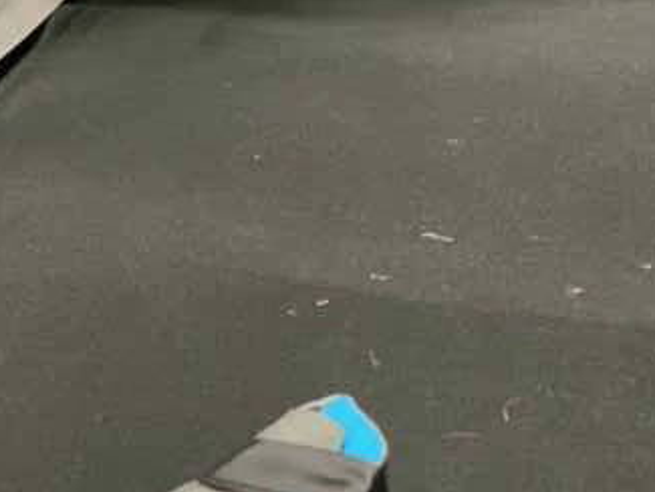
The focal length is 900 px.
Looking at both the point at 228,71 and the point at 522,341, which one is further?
the point at 228,71

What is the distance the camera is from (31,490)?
0.633ft

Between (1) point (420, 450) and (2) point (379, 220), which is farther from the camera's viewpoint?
(2) point (379, 220)

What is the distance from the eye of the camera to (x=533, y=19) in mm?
390

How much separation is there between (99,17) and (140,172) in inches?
6.41

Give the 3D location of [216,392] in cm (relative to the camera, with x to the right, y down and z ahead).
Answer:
(-2.7, 3.6, 21.7)

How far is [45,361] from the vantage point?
0.755 feet

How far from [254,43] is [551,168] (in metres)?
0.160

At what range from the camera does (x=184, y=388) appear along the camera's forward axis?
0.718 feet

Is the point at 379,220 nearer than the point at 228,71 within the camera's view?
Yes

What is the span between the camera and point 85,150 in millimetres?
330

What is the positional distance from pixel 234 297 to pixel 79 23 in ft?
0.805

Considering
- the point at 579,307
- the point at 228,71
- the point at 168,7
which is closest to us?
the point at 579,307

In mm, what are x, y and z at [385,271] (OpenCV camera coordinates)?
(16, 7, 254)

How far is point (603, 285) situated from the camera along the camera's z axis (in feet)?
0.795

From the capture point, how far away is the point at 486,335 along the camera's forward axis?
228 millimetres

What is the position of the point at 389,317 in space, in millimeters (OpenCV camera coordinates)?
(16, 19, 237)

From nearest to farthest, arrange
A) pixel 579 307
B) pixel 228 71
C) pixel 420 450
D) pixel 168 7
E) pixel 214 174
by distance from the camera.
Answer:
pixel 420 450
pixel 579 307
pixel 214 174
pixel 228 71
pixel 168 7

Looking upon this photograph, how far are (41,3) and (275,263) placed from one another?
242mm

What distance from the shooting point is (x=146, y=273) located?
26.1cm

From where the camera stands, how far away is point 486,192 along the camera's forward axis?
0.284 meters

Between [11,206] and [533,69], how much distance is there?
19.4 cm

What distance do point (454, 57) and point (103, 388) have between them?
20.9 cm
